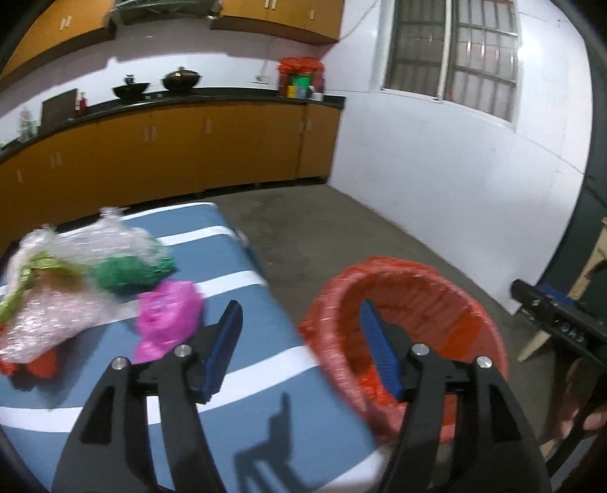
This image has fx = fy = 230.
<question>the depth at the table at (243, 364)? [centimeters]</question>
<answer>Seen from the camera, the table at (243, 364) lies at a depth of 19.4 cm.</answer>
<question>I'd like to know the distance between the pink wad at (167, 315) and the green wad at (129, 273). [centimeters]</question>
<answer>The segment joining the pink wad at (167, 315) and the green wad at (129, 273) has a length of 11.9 cm.</answer>
<question>How far does the bin at (417, 273) lie from the point of view of this shot? [centimeters]</question>
<answer>From the lens, the bin at (417, 273) is about 34.8 cm away.</answer>
<question>Is the distance from the camera to the pink wad at (167, 315) greater than the distance to the green wad at (129, 273)? True or false?</question>
<answer>False.</answer>
<question>What's the camera's distance to the spot at (243, 64)? [centimeters]</question>
<answer>The estimated depth of the spot at (243, 64) from the camera is 157.4 cm.</answer>
<question>Which sits closer to the camera, the spot at (335, 322) or the spot at (203, 87), in this frame?</question>
<answer>Of the spot at (335, 322) and the spot at (203, 87), the camera is closer to the spot at (335, 322).</answer>
